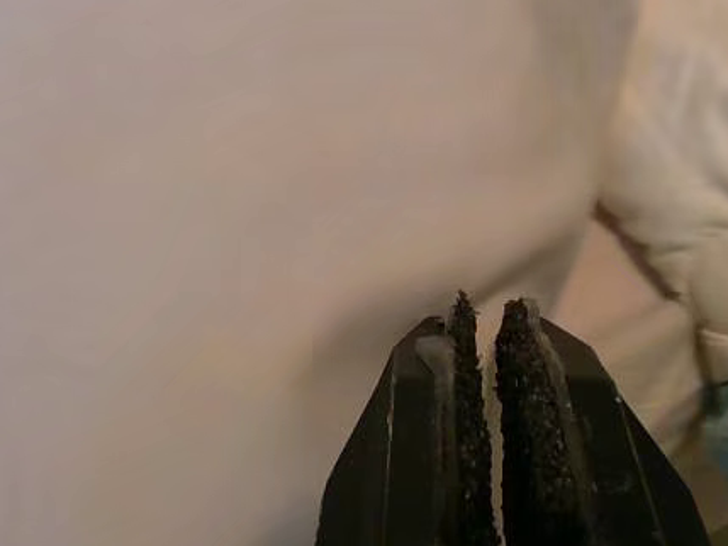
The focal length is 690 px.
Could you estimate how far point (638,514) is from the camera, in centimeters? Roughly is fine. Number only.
7
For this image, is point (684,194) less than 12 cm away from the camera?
No.
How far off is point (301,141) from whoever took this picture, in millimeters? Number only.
111
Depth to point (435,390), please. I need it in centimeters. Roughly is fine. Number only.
8
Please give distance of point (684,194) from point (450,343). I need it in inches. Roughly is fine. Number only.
7
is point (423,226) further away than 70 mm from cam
Yes.
